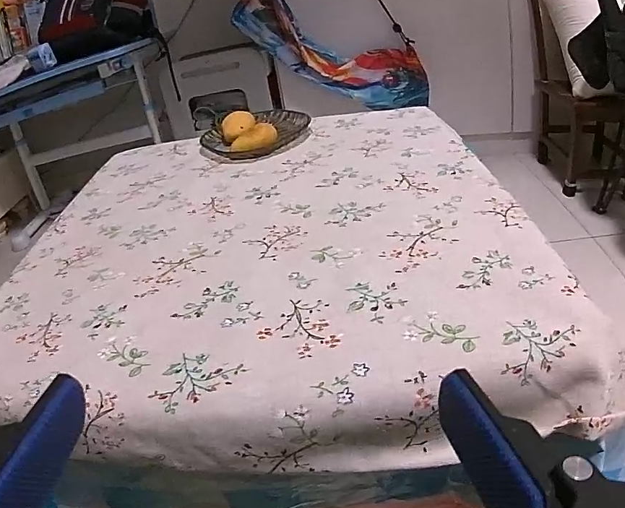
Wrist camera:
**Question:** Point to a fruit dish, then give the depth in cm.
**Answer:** 256,131, 53.8 centimetres

